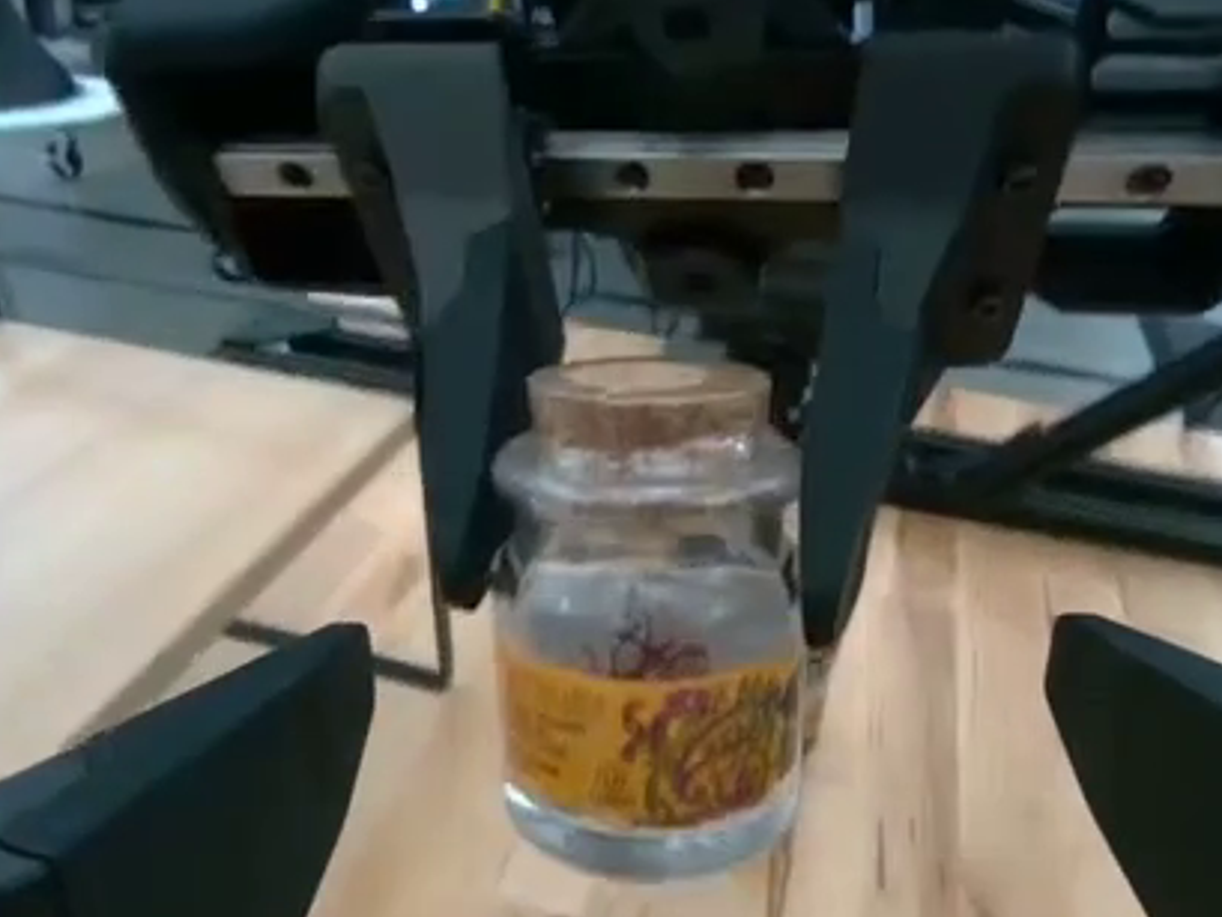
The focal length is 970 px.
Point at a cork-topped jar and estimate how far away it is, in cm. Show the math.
Position in the image: (646, 473)
Edge pixels: (500, 618), (793, 618)
Size in pixels = 793 - 500 = 293 px
Physical size ≈ 3.5 cm
Distance from the camera = focal length * physical size / size in pixels = 970 * 3.5 / 293 = 11.6 cm
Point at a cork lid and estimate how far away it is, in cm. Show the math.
Position in the image: (619, 404)
Edge pixels: (533, 406), (766, 406)
Size in pixels = 766 - 533 = 233 px
Physical size ≈ 2.7 cm
Distance from the camera = focal length * physical size / size in pixels = 970 * 2.7 / 233 = 11.2 cm
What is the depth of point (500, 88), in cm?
13.6
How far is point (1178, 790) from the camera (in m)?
0.09
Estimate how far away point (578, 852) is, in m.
0.12
